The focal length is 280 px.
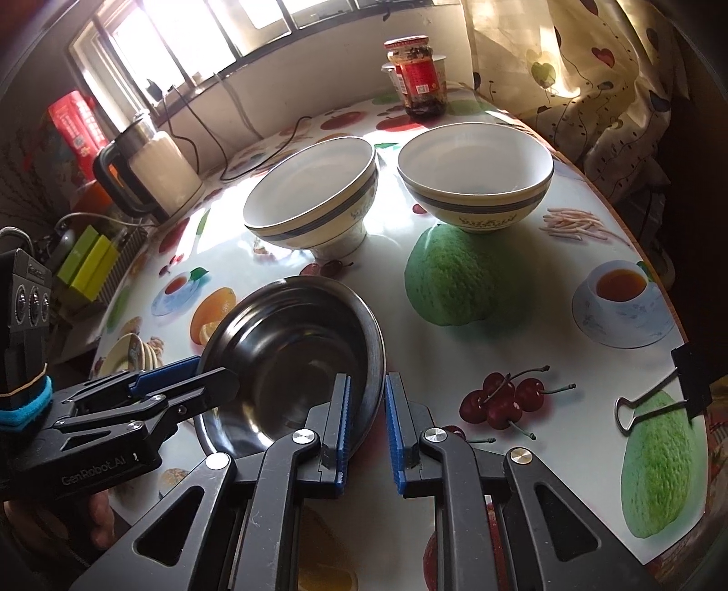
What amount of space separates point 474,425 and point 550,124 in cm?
51.0

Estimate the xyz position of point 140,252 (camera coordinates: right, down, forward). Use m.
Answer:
(-0.497, -0.128, 0.470)

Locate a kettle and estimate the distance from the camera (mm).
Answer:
(154, 172), 379 mm

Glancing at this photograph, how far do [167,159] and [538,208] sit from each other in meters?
0.604

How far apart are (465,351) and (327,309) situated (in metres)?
0.085

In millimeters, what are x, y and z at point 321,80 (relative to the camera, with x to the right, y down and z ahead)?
(-92, -505, 461)

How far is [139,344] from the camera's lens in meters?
0.223

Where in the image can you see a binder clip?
(693, 380)

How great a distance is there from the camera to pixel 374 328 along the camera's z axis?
0.136m

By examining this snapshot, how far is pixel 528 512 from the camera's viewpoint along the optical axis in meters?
0.043

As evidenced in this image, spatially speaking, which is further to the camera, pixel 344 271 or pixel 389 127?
pixel 389 127

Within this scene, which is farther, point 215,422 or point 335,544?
point 215,422

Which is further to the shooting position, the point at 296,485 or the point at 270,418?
the point at 270,418

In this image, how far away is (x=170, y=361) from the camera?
0.239m

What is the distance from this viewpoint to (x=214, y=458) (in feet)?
0.211

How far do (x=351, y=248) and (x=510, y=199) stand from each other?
0.131 m

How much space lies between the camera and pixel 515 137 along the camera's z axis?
0.163 m

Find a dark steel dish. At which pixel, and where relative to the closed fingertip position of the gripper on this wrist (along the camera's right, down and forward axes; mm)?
[290, 346], offset (-49, -12, 52)

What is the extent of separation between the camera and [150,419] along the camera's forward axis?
0.087m

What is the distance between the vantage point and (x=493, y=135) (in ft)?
0.575
